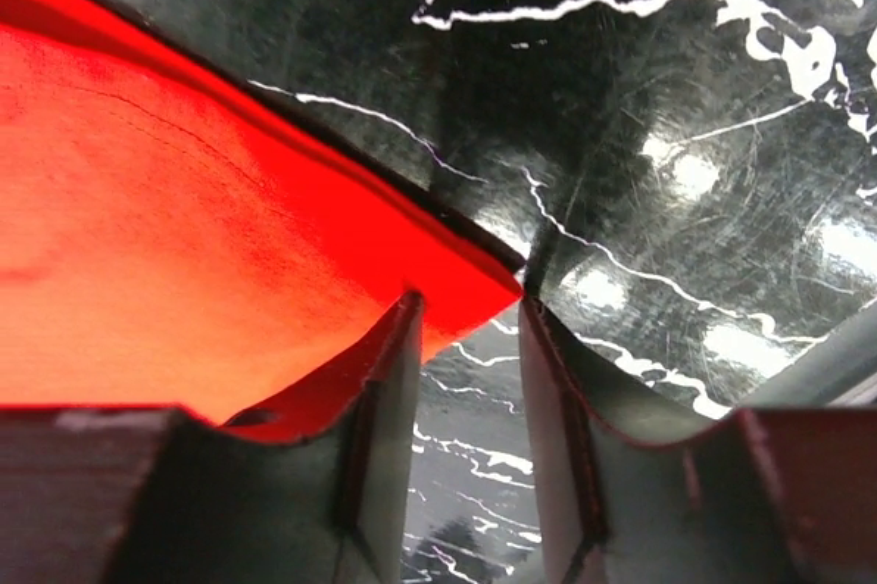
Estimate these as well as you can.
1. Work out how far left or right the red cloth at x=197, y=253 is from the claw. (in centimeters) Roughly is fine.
Approximately 7 centimeters to the left.
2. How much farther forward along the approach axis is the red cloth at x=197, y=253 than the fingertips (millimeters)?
Close to 14 millimeters.
